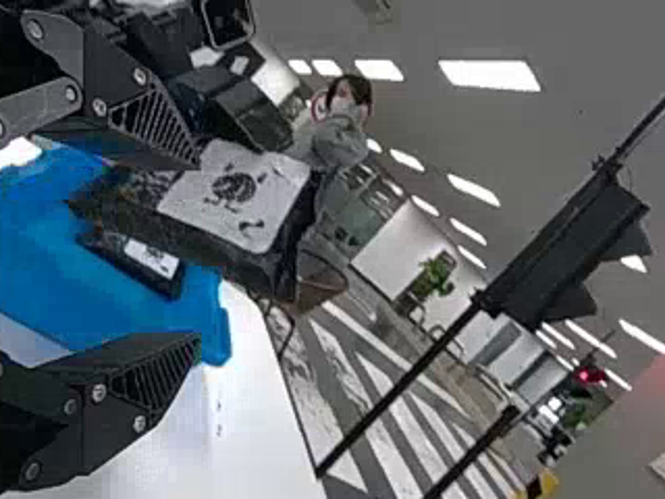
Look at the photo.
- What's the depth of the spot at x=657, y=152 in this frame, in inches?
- Roughly 114.9 inches.
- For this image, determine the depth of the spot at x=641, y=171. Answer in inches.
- That's 127.1 inches.
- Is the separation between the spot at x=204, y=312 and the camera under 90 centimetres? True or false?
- true
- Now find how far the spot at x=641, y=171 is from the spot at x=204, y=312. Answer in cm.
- About 370.1 centimetres.
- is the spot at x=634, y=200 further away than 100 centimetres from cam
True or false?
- true
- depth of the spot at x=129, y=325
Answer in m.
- About 0.370 metres from the camera.
